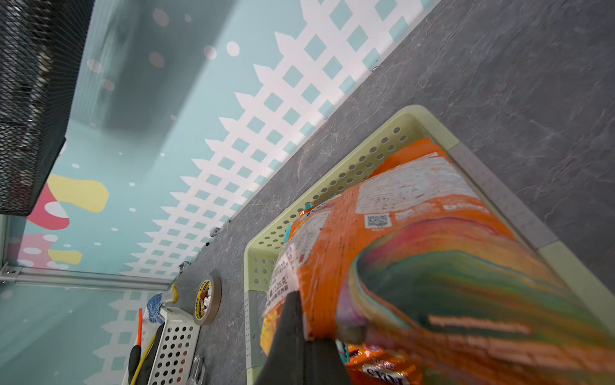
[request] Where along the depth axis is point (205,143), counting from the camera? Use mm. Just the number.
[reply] 466
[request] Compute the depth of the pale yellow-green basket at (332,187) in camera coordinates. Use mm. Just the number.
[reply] 272
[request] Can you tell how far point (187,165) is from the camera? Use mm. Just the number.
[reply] 493
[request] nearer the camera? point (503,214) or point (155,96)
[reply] point (503,214)
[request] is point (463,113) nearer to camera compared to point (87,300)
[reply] Yep
